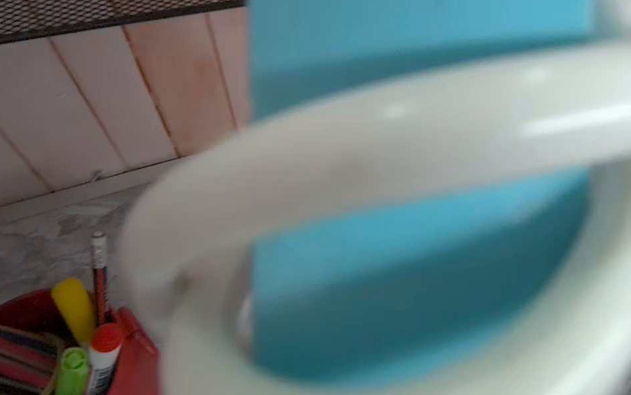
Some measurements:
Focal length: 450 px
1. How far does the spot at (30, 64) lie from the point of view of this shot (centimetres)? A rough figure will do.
37 cm
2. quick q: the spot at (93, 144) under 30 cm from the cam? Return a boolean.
false
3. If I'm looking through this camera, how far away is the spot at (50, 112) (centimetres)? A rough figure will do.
40 cm
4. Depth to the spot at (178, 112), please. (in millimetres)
445 mm
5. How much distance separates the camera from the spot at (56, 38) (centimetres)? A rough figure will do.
36 cm
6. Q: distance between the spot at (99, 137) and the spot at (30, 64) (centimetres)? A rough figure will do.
8 cm
